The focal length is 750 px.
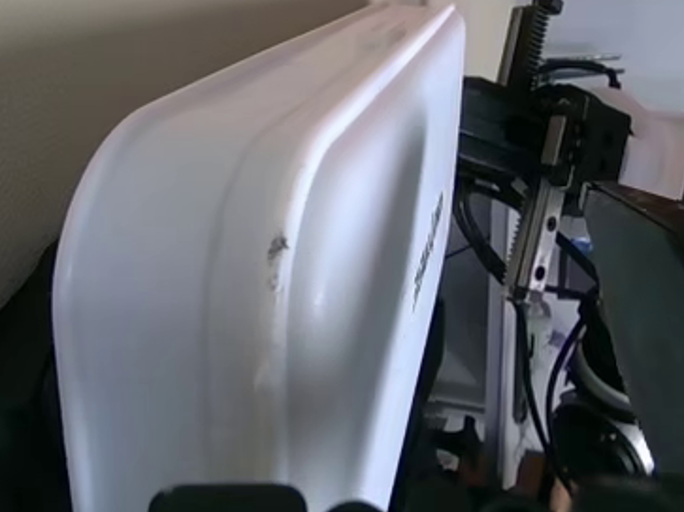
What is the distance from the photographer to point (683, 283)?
0.298 ft

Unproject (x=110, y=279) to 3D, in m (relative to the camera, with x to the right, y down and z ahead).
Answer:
(-0.024, 0.002, 0.076)

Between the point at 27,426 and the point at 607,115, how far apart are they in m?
0.267

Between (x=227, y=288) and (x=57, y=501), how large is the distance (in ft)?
0.117

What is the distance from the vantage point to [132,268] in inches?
2.97

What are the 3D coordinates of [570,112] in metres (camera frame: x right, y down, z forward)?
(0.090, -0.057, 0.292)

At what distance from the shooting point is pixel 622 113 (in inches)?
11.68

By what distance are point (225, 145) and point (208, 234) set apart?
0.038 ft

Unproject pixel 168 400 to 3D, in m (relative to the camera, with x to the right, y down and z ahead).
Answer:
(-0.018, 0.015, 0.077)

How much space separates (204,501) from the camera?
6.4cm

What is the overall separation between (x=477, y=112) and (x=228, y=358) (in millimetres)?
235

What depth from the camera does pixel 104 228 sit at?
7.6 centimetres

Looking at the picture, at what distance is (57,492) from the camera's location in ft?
0.285

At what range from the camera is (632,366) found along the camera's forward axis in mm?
106

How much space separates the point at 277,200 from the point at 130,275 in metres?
0.017

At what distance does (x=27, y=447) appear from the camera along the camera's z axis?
8.0cm

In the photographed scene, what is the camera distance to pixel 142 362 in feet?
0.252
